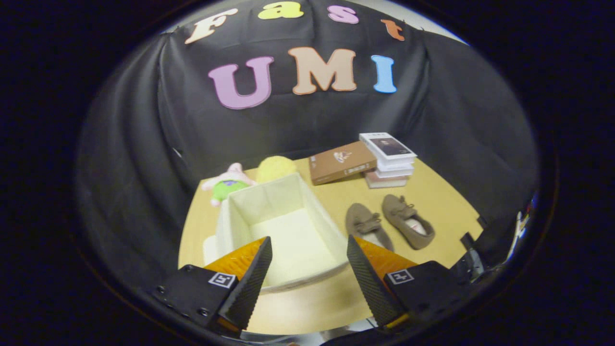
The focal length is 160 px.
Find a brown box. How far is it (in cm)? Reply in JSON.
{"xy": [347, 160], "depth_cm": 60.1}
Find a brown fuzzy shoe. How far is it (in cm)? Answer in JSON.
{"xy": [402, 216], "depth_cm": 36.9}
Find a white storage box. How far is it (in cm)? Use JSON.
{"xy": [274, 209], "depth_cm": 45.4}
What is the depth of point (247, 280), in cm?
7.1
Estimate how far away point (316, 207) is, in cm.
31.5
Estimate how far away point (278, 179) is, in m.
0.403
